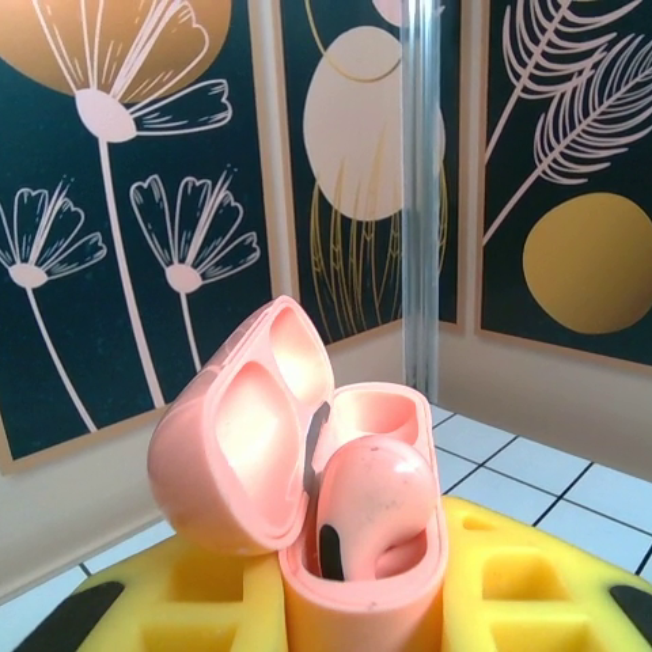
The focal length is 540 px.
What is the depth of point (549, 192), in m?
0.690
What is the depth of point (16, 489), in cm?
49.3
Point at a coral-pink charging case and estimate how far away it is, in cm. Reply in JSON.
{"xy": [227, 465], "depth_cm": 6.2}
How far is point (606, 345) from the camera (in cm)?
68.8
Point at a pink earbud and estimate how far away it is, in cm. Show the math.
Location: (378, 489)
Edge pixels: (377, 436), (377, 557)
Size in pixels = 557 − 436 = 121 px
Real size ≈ 1.5 cm
Distance = focal length × real size / size in pixels = 540 × 1.5 / 121 = 6.7 cm
